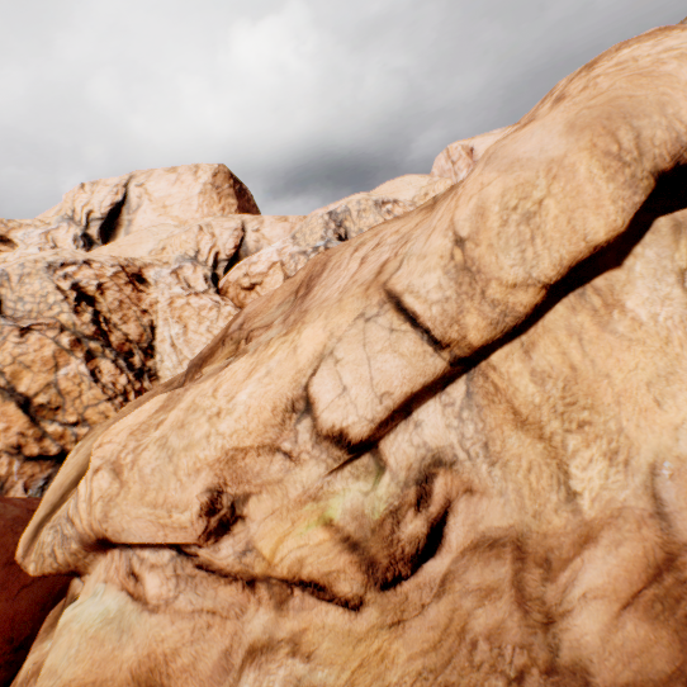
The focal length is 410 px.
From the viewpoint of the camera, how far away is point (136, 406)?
1287cm

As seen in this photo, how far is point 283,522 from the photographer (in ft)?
23.2

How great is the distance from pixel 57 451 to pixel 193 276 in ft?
60.2

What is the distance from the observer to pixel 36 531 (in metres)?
9.81

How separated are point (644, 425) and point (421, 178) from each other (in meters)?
59.7

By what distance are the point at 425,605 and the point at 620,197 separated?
706cm

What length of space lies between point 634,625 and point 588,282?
4.80 meters

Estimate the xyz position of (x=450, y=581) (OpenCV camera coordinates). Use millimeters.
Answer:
(1711, 3756, 6623)

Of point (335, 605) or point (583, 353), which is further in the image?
point (335, 605)

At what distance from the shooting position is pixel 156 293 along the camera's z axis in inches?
1433

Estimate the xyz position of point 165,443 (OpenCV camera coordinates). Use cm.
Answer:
(-300, 166, 704)

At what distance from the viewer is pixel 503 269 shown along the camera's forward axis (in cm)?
629

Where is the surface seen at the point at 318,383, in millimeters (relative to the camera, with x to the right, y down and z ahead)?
(-408, 649, 6866)

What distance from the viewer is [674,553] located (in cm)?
518

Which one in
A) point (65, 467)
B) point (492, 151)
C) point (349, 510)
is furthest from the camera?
point (65, 467)

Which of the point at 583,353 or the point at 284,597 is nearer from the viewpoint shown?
the point at 583,353

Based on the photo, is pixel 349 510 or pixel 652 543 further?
pixel 349 510

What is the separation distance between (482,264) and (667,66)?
4.38 meters

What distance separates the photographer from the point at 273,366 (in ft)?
23.3

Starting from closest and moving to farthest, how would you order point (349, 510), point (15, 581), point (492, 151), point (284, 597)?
point (349, 510) < point (284, 597) < point (492, 151) < point (15, 581)

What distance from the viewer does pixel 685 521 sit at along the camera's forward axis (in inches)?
201

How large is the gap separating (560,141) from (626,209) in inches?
61.6

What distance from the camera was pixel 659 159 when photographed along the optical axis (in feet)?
19.3
